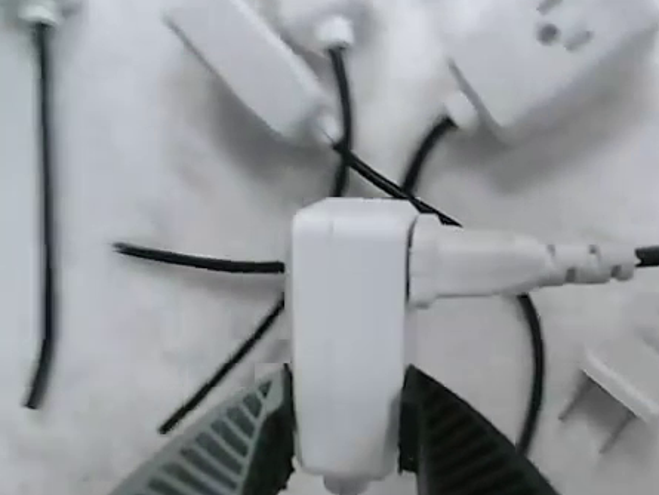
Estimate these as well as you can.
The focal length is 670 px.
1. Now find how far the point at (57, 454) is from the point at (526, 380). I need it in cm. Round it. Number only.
16
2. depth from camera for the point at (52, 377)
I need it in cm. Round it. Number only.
23
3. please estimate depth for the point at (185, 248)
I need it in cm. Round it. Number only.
22
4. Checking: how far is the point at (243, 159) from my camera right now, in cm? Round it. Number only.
22
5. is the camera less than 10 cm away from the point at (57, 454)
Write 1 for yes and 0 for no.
0
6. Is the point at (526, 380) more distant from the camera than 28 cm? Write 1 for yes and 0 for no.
0
